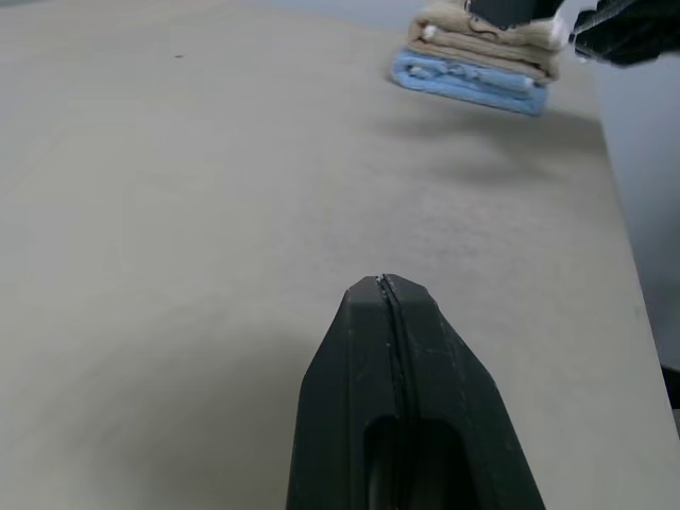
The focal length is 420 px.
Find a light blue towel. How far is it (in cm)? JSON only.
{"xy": [473, 84], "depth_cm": 43.2}
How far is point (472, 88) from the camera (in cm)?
43.4
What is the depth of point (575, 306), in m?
0.211
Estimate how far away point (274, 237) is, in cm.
23.2
